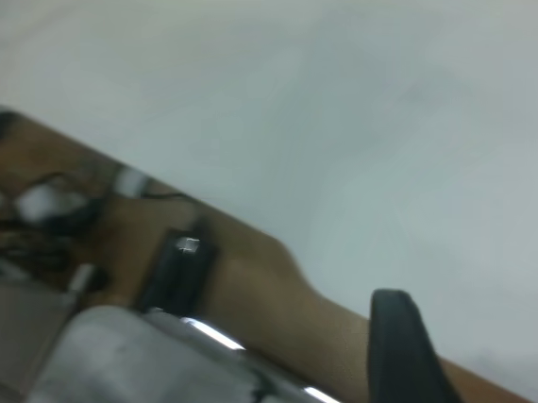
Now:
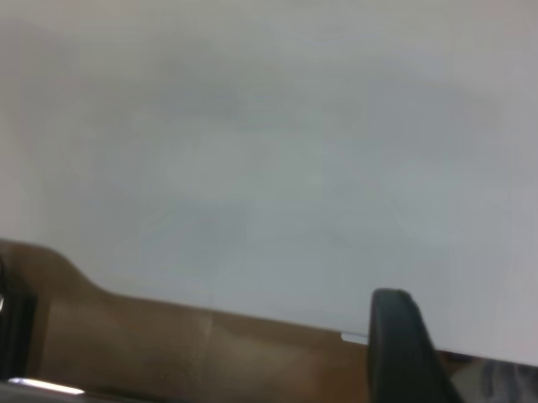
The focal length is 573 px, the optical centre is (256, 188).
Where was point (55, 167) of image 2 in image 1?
[301, 177]
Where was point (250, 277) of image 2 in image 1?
[459, 331]
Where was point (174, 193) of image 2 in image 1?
[402, 229]
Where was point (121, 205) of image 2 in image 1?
[351, 226]
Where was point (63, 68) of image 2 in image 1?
[328, 89]
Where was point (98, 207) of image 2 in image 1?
[330, 222]
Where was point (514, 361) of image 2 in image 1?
out of view
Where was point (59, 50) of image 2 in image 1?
[329, 72]
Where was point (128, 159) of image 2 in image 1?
[367, 185]
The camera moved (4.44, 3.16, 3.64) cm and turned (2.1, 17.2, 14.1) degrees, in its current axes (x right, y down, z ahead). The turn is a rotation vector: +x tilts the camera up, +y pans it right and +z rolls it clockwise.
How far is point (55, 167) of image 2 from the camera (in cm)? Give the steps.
Same point in image 1: (301, 177)
Lens distortion: small
Corrected for the turn = (301, 177) rotated by (-2.1, -17.2, -14.1) degrees = (127, 209)
Disparity in x = 127 - 55 = 72 px
Pixels from centre = 127 - 256 = -129 px
Depth = (focal length * move right - pixels from centre * move ahead) / disparity = (573 * 4.44 - (-129) * 3.64) / 72 = (2544.12 - (-469.56)) / 72 = 3013.68 / 72 = 41.9 cm
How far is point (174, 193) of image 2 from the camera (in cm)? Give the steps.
Same point in image 1: (402, 229)
Lens distortion: small
Corrected for the turn = (402, 229) rotated by (-2.1, -17.2, -14.1) degrees = (237, 233)
Disparity in x = 237 - 174 = 63 px
Pixels from centre = 237 - 256 = -19 px
Depth = (focal length * move right - pixels from centre * move ahead) / disparity = (573 * 4.44 - (-19) * 3.64) / 63 = (2544.12 - (-69.16)) / 63 = 2613.28 / 63 = 41.5 cm
